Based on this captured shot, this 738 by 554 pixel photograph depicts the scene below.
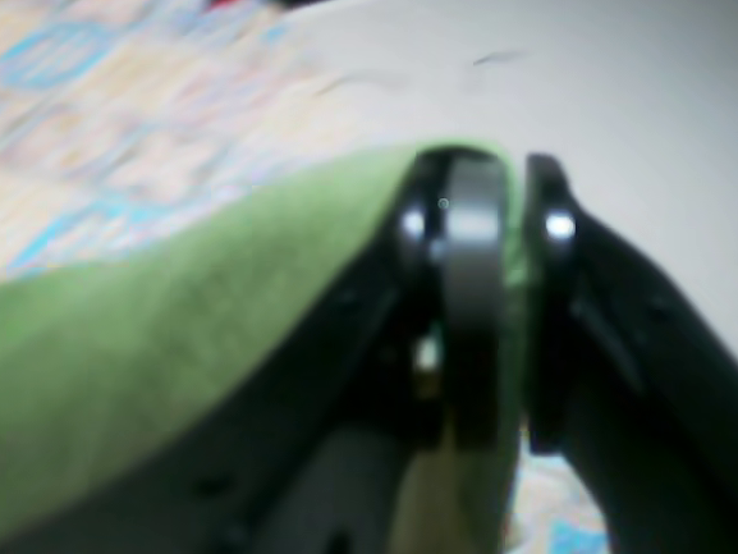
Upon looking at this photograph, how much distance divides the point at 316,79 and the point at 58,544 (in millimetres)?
596

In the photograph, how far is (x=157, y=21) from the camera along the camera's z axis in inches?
27.53

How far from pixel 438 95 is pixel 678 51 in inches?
9.31

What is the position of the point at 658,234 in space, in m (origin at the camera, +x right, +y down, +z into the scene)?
(0.206, -0.030, 0.470)

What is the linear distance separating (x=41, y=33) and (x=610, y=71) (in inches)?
20.61

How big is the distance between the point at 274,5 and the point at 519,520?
54.9 centimetres

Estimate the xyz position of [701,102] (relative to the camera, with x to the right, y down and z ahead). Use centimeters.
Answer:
(28.7, -15.0, 55.9)

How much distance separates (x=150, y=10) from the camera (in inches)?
27.98

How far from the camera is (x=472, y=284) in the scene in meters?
0.092

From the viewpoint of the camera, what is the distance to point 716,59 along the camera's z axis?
59.8 cm

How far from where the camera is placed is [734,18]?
0.638 meters

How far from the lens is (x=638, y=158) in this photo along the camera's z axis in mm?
523

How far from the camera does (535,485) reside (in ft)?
1.213

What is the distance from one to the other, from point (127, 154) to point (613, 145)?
0.379 metres

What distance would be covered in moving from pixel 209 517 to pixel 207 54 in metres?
0.649

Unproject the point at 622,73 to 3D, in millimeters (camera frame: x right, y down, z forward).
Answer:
(228, -184, 594)

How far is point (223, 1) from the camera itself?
71.4 cm

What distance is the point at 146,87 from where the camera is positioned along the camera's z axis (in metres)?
0.630
